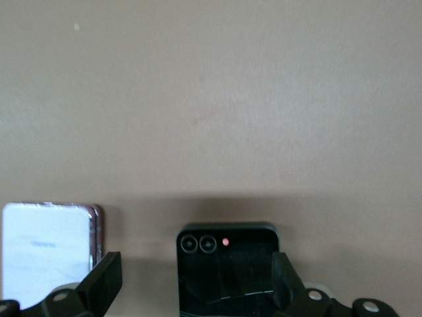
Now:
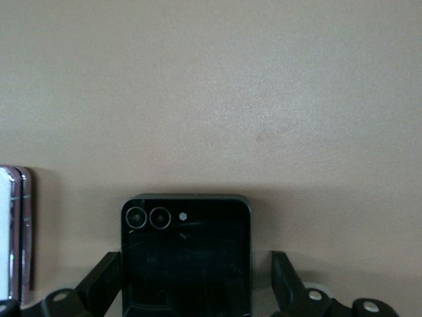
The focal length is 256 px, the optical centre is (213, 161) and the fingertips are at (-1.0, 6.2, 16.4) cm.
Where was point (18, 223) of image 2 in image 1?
[94, 248]
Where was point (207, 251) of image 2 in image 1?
[246, 267]
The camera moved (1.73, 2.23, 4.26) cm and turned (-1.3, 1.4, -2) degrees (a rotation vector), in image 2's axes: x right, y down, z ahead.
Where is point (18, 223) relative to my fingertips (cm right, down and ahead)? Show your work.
Same point in image 1: (94, 248)
Lens distortion: small
Corrected for the turn = (94, 248) rotated by (1.3, -1.4, 2) degrees = (84, 238)
Shift in x = 84 - 18 = 66 px
Pixels from centre = 84 - 213 = -129 px
Depth = (focal length × move right - pixels from centre × move ahead) / shift = (256 × 1.73 - (-129) × 4.26) / 66 = (442.88 - (-549.54)) / 66 = 992.42 / 66 = 15.0 cm
Right of the camera = (x - centre x) × depth / focal length = (18 - 213) × 15.0 / 256 = -11.4 cm
Down from the camera = (y - centre y) × depth / focal length = (223 - 161) × 15.0 / 256 = 3.6 cm
Offset = (right, down, depth) - fingertips = (-11.4, 3.6, 15.0) - (-1.0, 6.2, 16.4) = (-10.4, -2.6, -1.4) cm
Between the fingers? no
